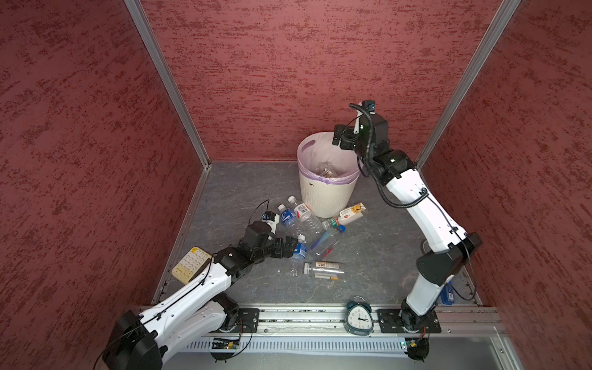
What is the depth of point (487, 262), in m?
0.817
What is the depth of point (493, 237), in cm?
79.2
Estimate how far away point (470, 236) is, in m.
0.455
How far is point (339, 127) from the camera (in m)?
0.655
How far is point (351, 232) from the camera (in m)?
0.978
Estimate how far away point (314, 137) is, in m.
0.934
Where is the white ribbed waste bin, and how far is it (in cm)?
(329, 201), 90.2 cm
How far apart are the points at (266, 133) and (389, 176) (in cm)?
76.4
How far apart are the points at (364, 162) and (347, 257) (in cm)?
47.8
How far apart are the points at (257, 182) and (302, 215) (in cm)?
33.2
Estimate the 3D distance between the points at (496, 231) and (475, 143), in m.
0.339
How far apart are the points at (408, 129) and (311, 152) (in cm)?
50.7
